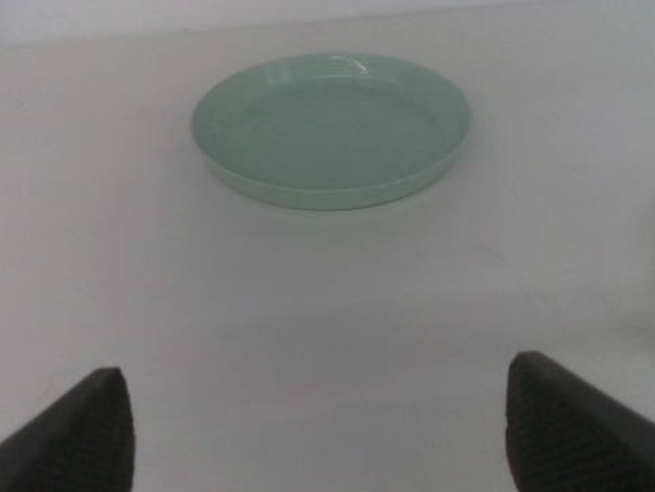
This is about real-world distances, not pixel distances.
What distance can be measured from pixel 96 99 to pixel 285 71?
0.153 meters

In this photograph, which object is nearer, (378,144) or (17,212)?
(17,212)

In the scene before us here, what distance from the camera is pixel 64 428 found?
0.089 metres

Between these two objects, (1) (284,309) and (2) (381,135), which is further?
(2) (381,135)

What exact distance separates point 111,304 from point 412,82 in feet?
0.909

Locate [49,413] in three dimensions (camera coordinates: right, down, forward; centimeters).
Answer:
(-4.3, 2.6, 9.5)

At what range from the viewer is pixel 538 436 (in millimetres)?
105

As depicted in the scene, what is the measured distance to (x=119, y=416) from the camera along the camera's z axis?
0.109 meters

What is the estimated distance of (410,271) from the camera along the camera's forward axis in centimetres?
32.1

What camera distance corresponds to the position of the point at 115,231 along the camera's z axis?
14.02 inches

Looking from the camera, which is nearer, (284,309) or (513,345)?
(513,345)

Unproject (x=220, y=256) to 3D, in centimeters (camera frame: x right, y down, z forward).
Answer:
(-5.9, 0.6, 33.7)

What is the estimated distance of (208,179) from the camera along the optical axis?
39.4 centimetres

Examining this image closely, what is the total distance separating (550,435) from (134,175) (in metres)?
0.350

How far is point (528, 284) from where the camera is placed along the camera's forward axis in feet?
1.018

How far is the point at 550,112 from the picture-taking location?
0.442 metres

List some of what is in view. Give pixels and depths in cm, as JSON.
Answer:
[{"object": "mint green bowl", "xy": [332, 129], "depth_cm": 43.3}]

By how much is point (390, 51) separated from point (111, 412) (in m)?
0.484
